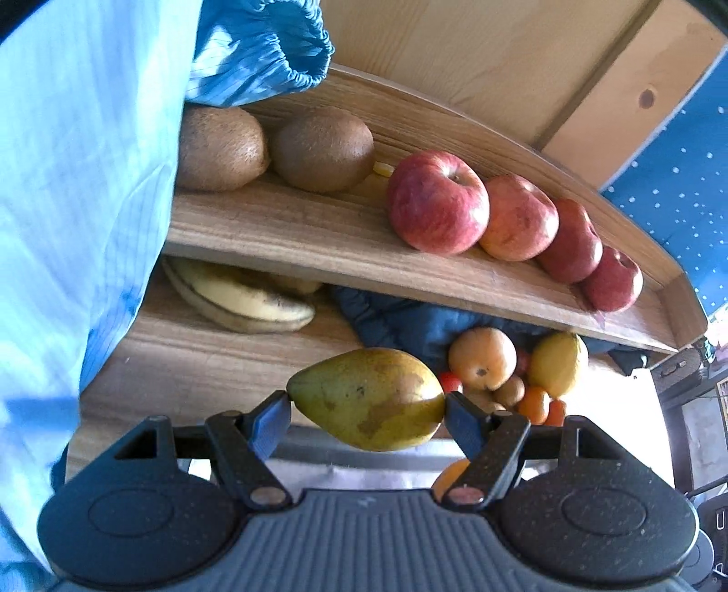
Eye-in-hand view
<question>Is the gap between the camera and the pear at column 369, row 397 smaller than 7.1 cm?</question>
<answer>nope</answer>
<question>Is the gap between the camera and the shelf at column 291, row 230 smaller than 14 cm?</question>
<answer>nope</answer>
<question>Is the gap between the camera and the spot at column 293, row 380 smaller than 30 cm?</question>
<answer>yep</answer>
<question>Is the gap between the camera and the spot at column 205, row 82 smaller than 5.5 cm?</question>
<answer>nope</answer>
